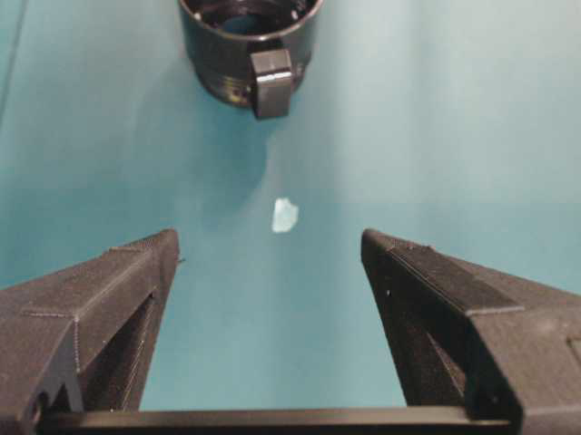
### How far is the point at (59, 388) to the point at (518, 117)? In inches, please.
About 11.8 inches

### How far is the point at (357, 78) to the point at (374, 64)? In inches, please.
About 0.6 inches

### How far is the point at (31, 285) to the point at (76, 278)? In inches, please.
About 0.3 inches

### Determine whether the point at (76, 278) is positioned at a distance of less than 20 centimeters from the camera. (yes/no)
Yes

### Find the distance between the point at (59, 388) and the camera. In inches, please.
About 3.4 inches

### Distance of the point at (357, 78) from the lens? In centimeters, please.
About 32.6 centimeters

